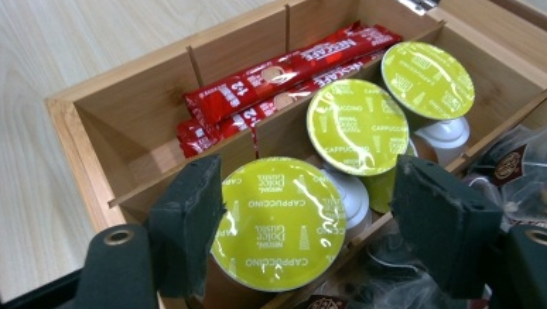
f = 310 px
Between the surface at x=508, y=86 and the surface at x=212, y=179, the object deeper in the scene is the surface at x=508, y=86.
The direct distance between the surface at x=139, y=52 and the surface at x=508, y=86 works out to 29.1 cm.
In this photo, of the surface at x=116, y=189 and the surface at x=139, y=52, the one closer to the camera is the surface at x=116, y=189.
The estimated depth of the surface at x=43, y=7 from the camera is 33.1 cm.
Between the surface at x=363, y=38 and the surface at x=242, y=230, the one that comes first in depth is the surface at x=242, y=230.
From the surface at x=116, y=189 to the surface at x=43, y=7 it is 30.9 cm.
